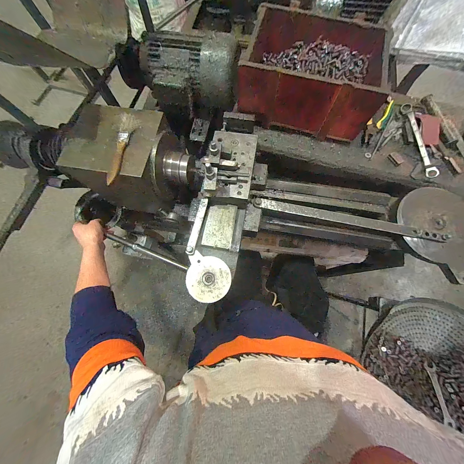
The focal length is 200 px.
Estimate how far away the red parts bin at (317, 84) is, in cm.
55.2
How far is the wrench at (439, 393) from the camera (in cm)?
52.0
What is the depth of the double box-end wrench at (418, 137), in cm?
57.5
